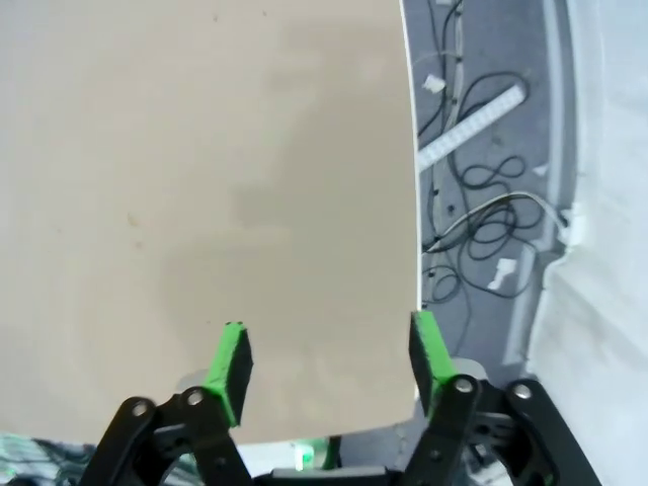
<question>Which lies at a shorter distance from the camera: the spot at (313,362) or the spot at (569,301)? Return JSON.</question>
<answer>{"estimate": "spot at (313,362)"}</answer>
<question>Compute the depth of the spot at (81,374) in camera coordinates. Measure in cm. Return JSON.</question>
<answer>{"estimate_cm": 32.0}</answer>
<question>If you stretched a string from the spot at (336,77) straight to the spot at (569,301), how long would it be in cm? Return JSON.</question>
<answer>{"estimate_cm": 141.2}</answer>
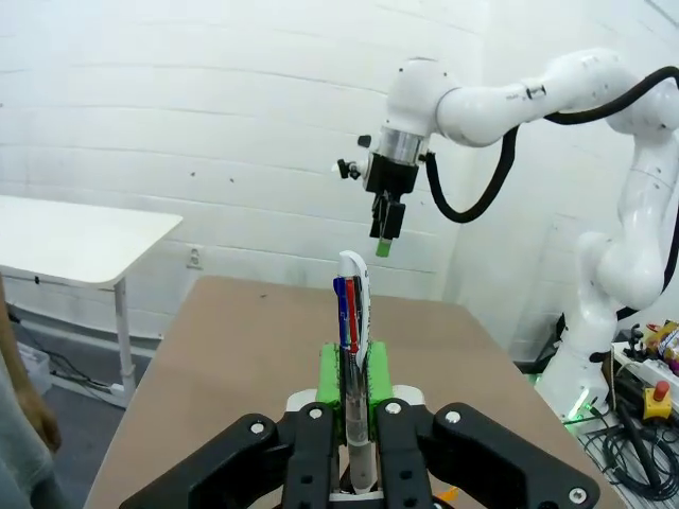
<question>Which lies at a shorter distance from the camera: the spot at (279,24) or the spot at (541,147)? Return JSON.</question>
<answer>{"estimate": "spot at (279,24)"}</answer>
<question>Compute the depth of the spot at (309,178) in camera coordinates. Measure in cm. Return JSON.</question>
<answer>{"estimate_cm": 164.6}</answer>
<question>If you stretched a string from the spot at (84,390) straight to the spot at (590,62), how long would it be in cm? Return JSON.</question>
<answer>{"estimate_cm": 211.2}</answer>
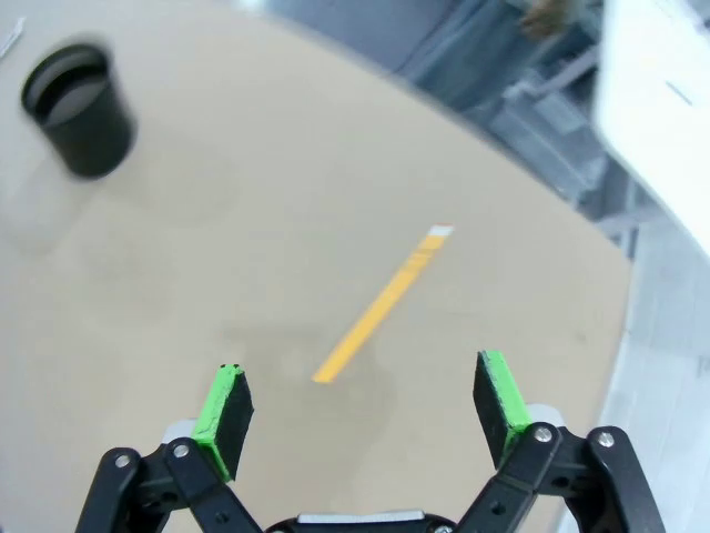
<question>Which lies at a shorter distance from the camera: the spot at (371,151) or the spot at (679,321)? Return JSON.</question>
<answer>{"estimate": "spot at (371,151)"}</answer>
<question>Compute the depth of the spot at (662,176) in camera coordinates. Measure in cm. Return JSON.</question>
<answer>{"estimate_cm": 53.2}</answer>
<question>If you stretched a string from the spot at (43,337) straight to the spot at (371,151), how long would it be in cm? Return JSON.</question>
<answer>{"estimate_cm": 35.1}</answer>
